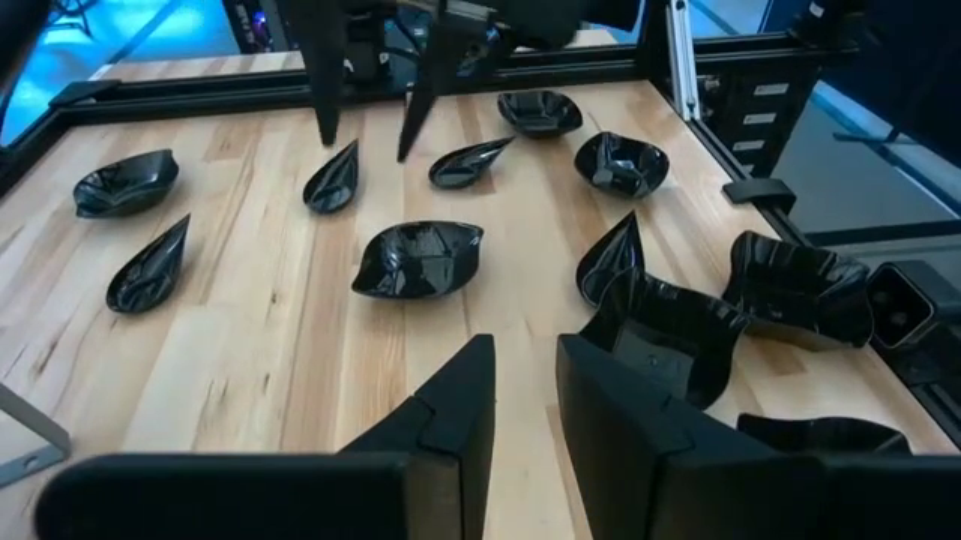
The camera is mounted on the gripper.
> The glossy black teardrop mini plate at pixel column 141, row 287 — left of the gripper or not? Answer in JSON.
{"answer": true}
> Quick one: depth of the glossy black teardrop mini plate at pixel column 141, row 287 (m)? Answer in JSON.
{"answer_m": 0.375}
